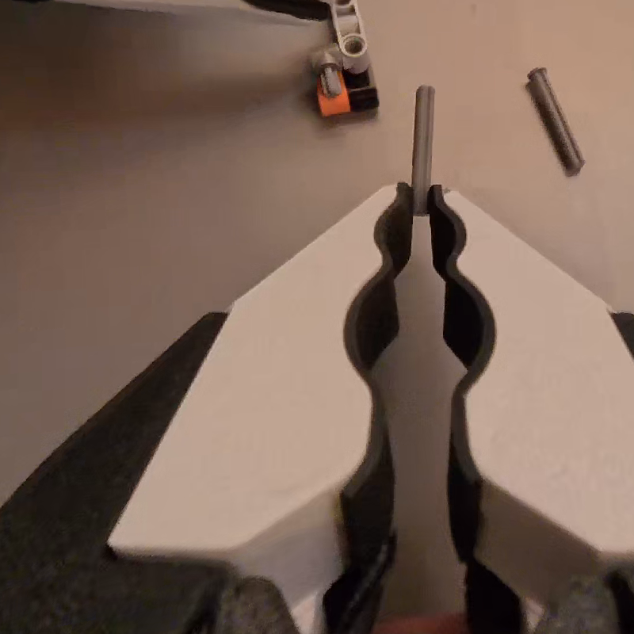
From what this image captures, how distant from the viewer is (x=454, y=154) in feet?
0.558

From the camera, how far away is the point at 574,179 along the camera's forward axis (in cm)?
16.3

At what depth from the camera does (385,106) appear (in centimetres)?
17.6

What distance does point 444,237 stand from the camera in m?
0.119

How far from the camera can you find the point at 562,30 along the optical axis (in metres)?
0.174

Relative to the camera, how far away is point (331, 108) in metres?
0.172
